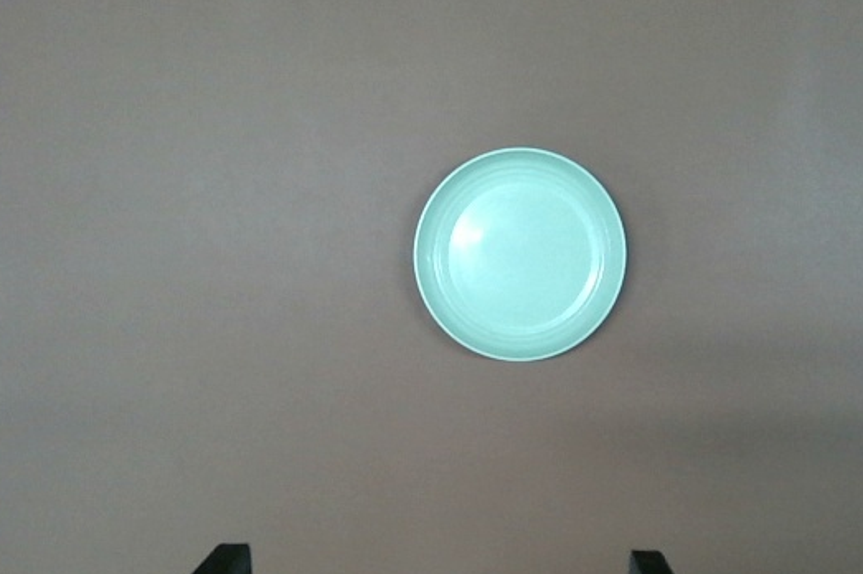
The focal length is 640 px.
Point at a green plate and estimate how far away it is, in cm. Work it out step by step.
Location: (518, 241)
Endpoints: (519, 149), (519, 360)
Apparent size = 360 - 149 = 211 px
Physical size ≈ 19.9 cm
Depth = focal length × physical size / apparent size = 640 × 19.9 / 211 = 60.4 cm
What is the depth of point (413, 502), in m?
0.66
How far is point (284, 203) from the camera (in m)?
0.63
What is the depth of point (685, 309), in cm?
62.5
